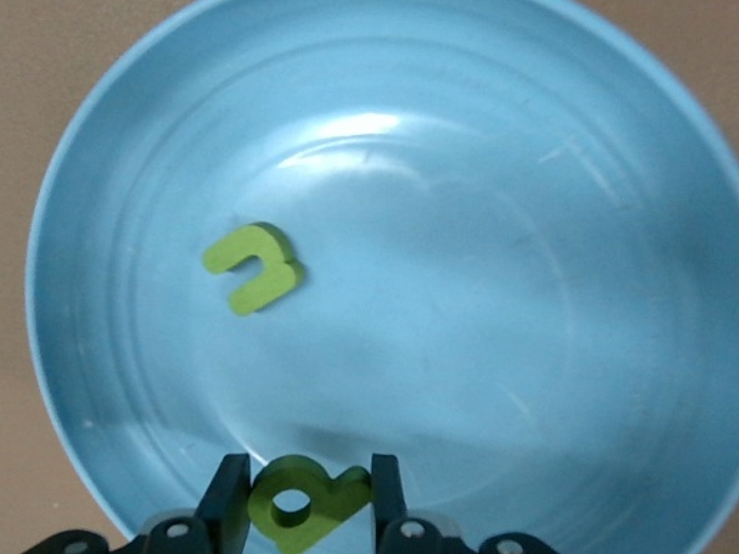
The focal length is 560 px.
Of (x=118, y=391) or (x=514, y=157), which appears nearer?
(x=514, y=157)

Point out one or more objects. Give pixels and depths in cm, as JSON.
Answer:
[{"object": "blue plate", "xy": [525, 304], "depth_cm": 15.7}]

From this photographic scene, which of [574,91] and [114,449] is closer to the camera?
[574,91]

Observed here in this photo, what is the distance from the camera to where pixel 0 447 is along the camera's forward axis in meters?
0.207

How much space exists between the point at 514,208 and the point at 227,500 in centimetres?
10.4

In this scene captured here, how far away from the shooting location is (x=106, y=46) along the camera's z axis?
6.39 inches

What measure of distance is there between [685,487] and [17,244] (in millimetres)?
216

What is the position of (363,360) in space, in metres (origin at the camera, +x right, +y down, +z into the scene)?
(-0.002, 0.026, 0.169)

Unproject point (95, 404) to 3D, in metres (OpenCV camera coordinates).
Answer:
(-0.089, 0.041, 0.174)

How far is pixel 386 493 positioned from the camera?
0.135 metres

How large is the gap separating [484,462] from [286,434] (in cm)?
6.4

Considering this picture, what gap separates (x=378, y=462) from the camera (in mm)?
151

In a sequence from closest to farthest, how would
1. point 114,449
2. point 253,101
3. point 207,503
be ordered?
point 207,503 → point 253,101 → point 114,449

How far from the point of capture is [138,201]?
16.1 cm

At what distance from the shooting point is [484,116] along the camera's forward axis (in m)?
0.144

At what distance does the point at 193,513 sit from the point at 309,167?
9.4cm

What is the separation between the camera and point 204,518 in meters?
0.120

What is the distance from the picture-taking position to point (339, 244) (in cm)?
16.2
